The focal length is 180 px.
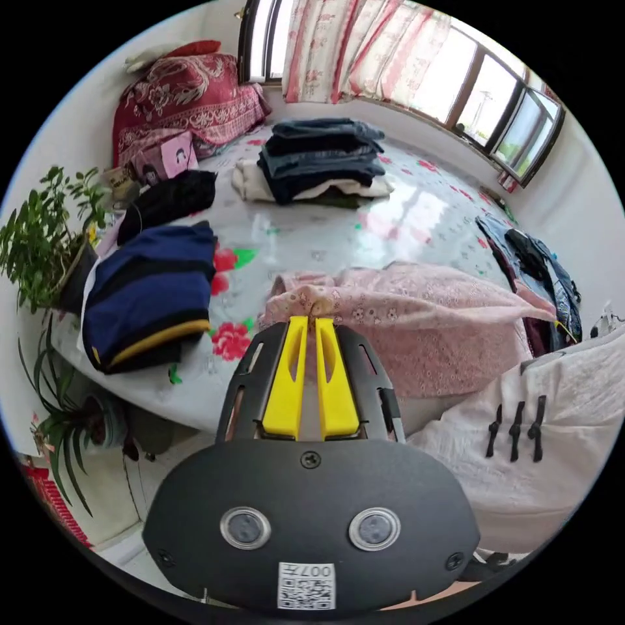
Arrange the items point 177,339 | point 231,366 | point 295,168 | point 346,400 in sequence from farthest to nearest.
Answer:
1. point 295,168
2. point 231,366
3. point 177,339
4. point 346,400

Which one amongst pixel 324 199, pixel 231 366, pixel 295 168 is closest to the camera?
pixel 231 366

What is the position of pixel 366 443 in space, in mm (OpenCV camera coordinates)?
(17, 41, 50)

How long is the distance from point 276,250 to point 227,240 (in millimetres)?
134

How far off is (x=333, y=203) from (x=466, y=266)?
52.2 cm

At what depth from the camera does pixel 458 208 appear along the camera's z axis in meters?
0.73

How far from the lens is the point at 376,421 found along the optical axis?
0.202 feet

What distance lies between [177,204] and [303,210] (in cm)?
39.7

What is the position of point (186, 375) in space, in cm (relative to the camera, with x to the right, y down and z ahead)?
(-23.4, 10.4, 27.4)

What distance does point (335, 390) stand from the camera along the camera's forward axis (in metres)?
0.07

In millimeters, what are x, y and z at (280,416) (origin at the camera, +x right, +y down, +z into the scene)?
(-14, 38, 64)

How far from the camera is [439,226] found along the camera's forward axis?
0.59 metres

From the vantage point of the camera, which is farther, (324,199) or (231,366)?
(324,199)

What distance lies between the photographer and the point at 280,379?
7.8 cm

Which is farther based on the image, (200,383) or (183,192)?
(183,192)

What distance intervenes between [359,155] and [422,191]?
56.0 cm

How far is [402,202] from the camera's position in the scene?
2.010ft

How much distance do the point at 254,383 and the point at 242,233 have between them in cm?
45.8

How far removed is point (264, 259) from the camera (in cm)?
39.9

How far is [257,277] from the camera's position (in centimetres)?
37.8

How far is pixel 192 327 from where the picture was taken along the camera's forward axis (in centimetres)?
24.2

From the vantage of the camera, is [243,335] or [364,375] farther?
[243,335]

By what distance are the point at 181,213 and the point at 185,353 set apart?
17.38 inches
